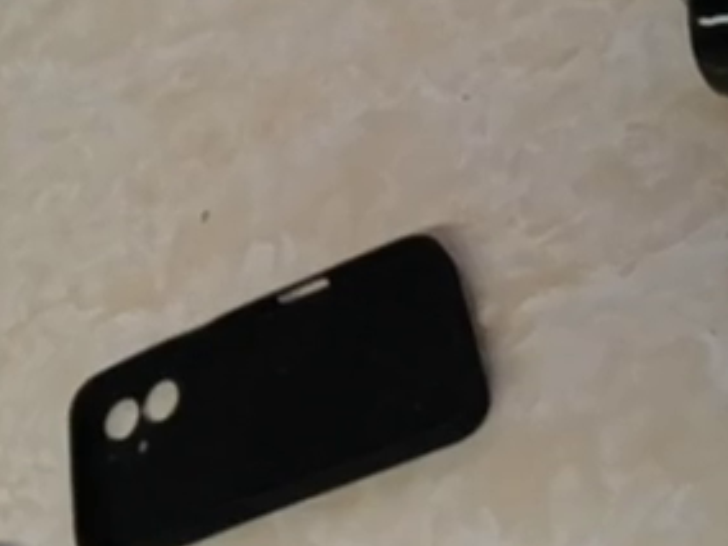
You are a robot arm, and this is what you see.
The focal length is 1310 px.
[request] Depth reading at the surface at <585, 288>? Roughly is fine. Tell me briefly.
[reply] The camera depth at the surface at <585, 288> is 0.41 m.
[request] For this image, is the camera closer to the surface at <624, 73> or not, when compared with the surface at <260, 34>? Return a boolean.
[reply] true
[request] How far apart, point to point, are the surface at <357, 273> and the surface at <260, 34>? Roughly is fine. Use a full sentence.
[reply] As the crow flies, the surface at <357, 273> to the surface at <260, 34> is 0.15 m.
